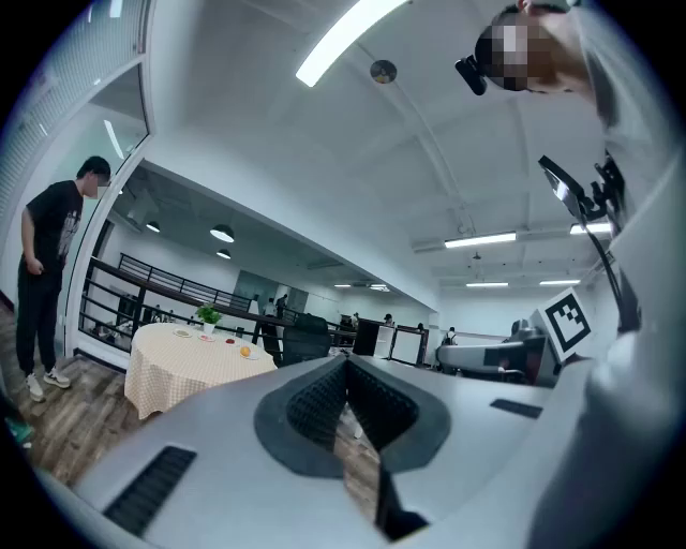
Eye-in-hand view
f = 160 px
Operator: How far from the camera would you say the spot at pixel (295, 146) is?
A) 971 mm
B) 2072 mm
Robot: B)
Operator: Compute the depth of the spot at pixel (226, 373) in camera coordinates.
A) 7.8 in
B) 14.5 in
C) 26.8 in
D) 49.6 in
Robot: C)
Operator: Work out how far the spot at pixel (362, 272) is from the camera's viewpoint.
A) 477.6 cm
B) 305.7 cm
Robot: B)
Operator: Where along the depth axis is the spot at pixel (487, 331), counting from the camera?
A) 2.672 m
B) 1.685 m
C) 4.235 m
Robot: C)
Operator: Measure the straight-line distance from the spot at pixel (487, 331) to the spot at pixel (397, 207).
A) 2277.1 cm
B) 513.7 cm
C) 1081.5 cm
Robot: B)
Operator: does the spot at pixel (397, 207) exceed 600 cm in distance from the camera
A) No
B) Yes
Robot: A)
